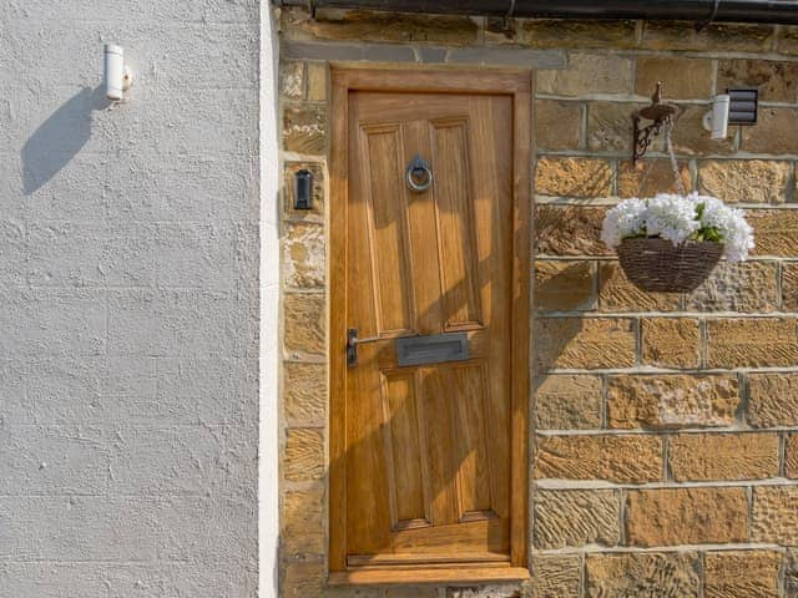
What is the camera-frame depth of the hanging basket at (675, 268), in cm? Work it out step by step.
Edges: (615, 252), (721, 258)
Physical size across the line of sight ≈ 36.2 cm
Size in pixels = sqrt((721 - 615)^2 + (258 - 252)^2) = 106 px
Focal length ≈ 540 px
Distance = focal length * physical size / size in pixels = 540 * 36.2 / 106 = 184.4 cm
